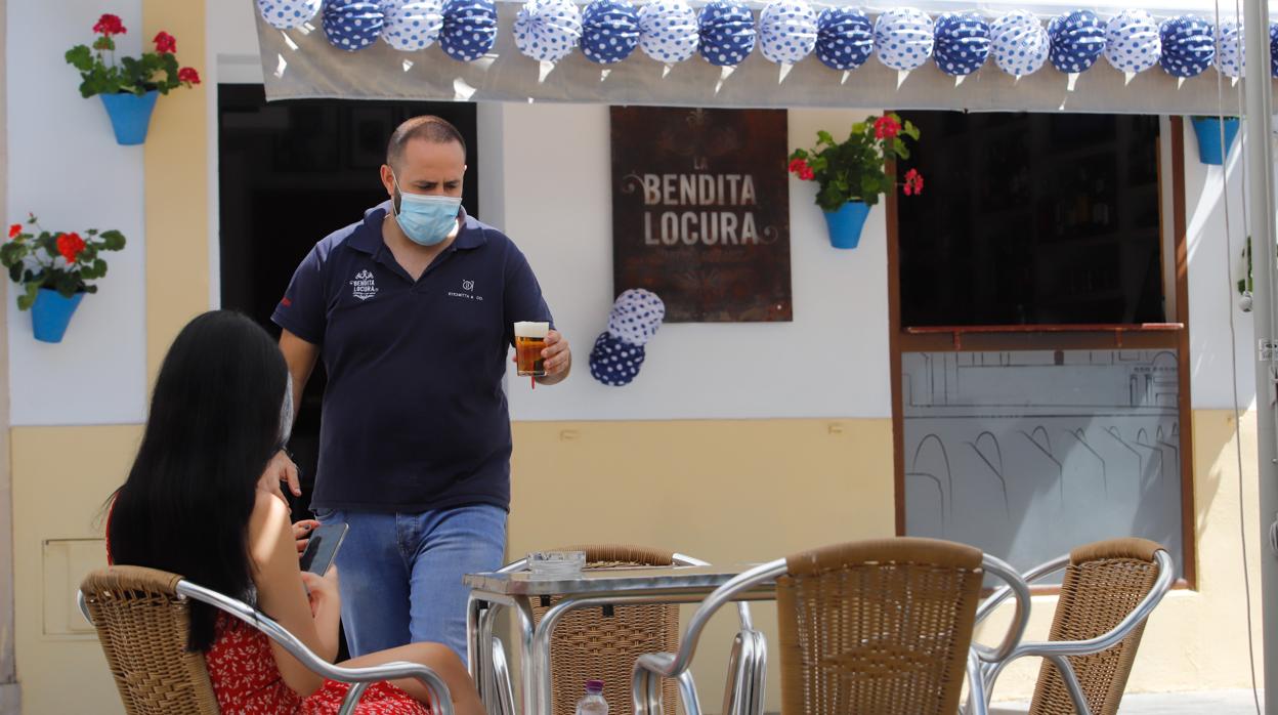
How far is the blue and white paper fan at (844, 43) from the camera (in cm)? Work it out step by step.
Edges: (844, 7), (844, 71)
True size ≈ 25.5 cm
Apparent size = 71 − 7 = 64 px
Focal length ≈ 3020 px
Distance from the camera = focal length × true size ÷ apparent size = 3020 × 25.5 ÷ 64 = 1203.3 cm
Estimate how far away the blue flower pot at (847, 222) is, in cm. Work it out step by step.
Edges: (848, 201), (848, 250)
True size ≈ 22.3 cm
Apparent size = 250 − 201 = 49 px
Distance from the camera = focal length × true size ÷ apparent size = 3020 × 22.3 ÷ 49 = 1374.4 cm
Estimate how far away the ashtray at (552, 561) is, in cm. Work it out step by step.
Edges: (527, 562), (586, 562)
True size ≈ 13.8 cm
Apparent size = 586 − 527 = 59 px
Distance from the camera = focal length × true size ÷ apparent size = 3020 × 13.8 ÷ 59 = 706.4 cm
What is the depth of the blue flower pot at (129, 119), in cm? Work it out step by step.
Edges: (99, 96), (158, 96)
True size ≈ 24.6 cm
Apparent size = 158 − 99 = 59 px
Distance from the camera = focal length × true size ÷ apparent size = 3020 × 24.6 ÷ 59 = 1259.2 cm
